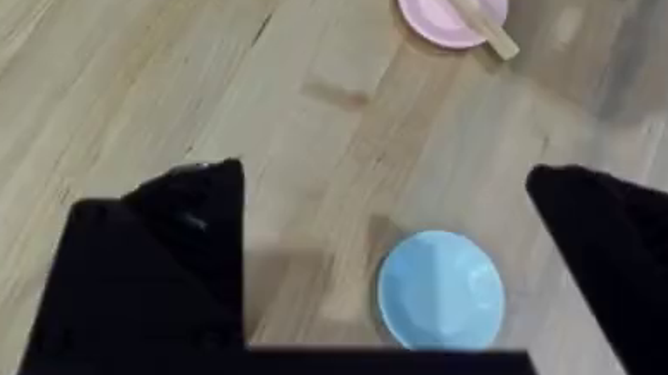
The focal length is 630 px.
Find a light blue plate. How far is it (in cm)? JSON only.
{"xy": [441, 286], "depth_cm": 39.6}
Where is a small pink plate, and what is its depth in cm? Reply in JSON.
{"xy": [432, 18], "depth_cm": 44.8}
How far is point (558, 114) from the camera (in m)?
0.438
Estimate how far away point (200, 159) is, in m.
0.414
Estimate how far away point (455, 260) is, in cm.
39.9
